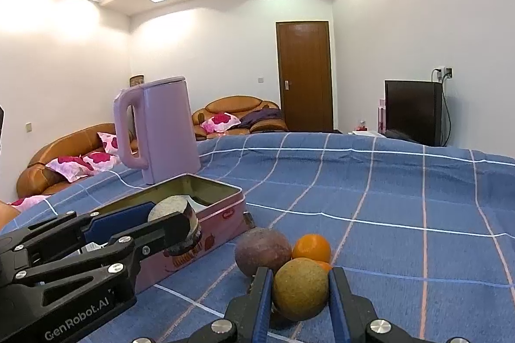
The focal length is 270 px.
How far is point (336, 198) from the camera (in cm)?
38.4
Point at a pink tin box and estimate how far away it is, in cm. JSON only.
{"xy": [225, 217], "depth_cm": 28.9}
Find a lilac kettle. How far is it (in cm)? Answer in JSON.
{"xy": [167, 148], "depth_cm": 49.3}
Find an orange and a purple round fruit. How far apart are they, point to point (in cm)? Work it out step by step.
Orange: at (312, 247), depth ~ 23.0 cm
Purple round fruit: at (262, 247), depth ~ 21.6 cm
Difference in the image plane ~ 4.2 cm
Depth difference = 23.0 - 21.6 = 1.4 cm
Straight-line distance = sqrt(difference in the image plane**2 + depth difference**2) = sqrt(4.2**2 + 1.4**2) = 4.4 cm
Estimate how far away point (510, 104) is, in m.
0.911
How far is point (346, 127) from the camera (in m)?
4.010
